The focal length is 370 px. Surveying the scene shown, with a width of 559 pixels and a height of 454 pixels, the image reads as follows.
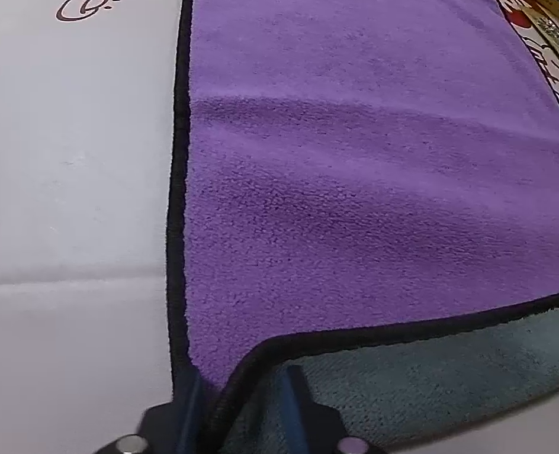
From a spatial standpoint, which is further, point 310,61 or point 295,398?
point 310,61

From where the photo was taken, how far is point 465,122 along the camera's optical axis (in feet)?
0.622

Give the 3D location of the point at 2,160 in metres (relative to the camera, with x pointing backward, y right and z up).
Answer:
(-0.148, -0.140, 0.041)

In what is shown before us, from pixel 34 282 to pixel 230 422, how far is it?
102 millimetres

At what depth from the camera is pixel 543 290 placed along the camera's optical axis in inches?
6.10

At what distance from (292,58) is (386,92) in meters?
0.053

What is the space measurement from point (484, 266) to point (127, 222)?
0.538 feet

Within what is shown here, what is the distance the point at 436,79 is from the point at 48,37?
0.246 m

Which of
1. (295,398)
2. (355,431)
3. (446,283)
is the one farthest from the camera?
(446,283)

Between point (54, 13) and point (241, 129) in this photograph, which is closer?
point (241, 129)

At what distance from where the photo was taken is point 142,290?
0.136m

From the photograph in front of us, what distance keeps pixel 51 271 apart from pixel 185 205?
6.5 centimetres

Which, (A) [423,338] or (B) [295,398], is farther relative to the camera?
(A) [423,338]

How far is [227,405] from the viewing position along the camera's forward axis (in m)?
0.105

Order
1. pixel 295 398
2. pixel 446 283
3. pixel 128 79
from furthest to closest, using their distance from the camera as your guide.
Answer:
pixel 128 79
pixel 446 283
pixel 295 398

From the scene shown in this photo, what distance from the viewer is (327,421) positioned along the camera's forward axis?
0.083 m

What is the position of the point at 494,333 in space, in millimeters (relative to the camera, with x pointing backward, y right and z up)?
(-136, 97, -42)

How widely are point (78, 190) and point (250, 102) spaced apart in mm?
90

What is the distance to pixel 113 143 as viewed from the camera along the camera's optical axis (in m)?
0.158

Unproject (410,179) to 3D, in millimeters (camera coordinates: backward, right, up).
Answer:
(-165, 62, 24)

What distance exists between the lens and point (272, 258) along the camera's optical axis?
142 millimetres

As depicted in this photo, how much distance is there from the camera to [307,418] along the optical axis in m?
0.083

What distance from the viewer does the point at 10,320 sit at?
0.400 feet
